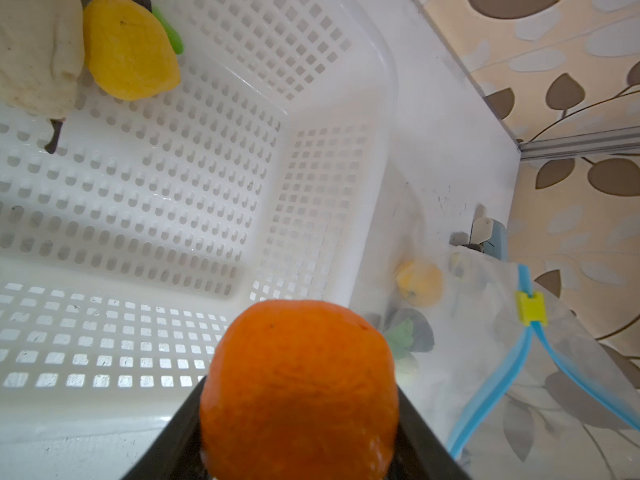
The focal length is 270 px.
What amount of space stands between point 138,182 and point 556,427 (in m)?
0.86

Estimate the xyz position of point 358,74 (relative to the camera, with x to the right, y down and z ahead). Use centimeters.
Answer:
(2.9, -12.5, 21.8)

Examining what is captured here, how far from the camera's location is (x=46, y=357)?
0.369 ft

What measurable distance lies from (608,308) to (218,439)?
810 millimetres

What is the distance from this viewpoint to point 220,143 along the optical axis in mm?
232

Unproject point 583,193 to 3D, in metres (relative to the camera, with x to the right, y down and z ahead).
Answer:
(0.591, -0.098, 0.659)

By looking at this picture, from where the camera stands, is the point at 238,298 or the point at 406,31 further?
the point at 406,31

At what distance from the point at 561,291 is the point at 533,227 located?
152mm

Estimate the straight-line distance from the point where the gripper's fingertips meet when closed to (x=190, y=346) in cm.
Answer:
11.8

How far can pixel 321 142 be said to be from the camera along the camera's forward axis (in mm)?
246

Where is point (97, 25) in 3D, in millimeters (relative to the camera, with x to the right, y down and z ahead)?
(-125, -112, 138)

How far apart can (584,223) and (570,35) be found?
1.274 ft

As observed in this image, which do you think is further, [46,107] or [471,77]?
[471,77]

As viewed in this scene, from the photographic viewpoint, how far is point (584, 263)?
63.3 cm

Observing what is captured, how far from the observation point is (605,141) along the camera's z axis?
2.059 ft

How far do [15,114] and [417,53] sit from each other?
45.8 cm

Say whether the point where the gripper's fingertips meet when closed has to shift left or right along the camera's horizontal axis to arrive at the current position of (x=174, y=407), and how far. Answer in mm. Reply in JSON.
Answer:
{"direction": "left", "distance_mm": 65}

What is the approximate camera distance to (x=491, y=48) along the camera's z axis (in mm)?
484

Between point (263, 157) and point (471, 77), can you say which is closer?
point (263, 157)

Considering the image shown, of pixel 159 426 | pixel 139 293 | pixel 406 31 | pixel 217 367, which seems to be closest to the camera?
pixel 217 367

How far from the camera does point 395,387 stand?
7.3 cm

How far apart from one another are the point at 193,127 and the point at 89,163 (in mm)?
79

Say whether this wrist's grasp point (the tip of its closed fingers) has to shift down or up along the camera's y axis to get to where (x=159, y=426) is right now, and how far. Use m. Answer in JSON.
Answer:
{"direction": "down", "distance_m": 0.034}

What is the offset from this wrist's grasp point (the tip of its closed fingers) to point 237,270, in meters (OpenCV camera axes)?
(-0.072, -0.023, 0.161)

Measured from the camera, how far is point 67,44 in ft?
0.42

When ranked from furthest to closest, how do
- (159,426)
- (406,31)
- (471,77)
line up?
1. (471,77)
2. (406,31)
3. (159,426)

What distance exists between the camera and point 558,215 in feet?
2.24
